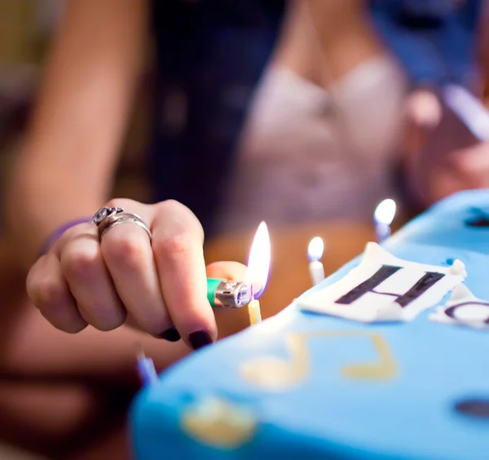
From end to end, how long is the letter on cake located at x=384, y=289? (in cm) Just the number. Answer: 6.0
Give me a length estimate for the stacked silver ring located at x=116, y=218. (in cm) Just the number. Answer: 2.0
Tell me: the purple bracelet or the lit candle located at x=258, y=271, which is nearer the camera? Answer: lit candle
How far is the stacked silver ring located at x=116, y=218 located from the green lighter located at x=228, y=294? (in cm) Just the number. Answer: 5.9
